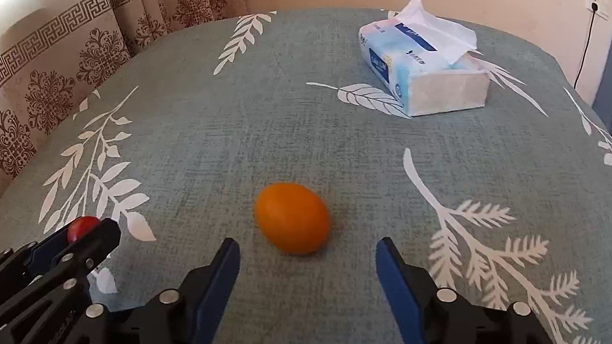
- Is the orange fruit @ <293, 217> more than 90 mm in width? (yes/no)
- No.
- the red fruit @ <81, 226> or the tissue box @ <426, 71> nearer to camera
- The red fruit.
